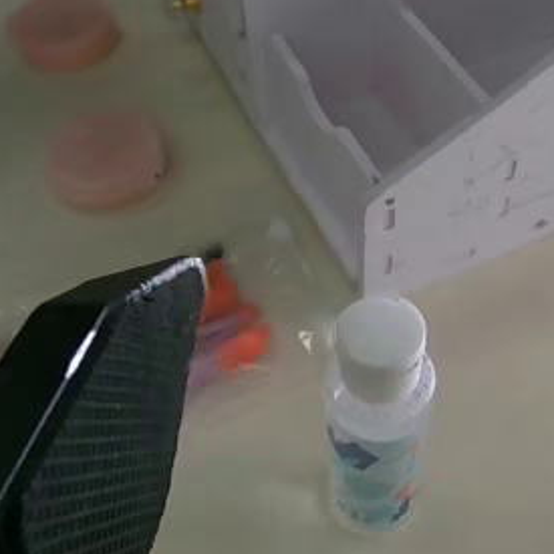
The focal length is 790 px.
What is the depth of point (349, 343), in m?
0.201
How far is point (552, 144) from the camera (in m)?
0.305
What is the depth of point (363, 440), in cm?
21.6
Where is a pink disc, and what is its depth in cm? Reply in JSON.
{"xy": [109, 154], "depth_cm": 36.6}
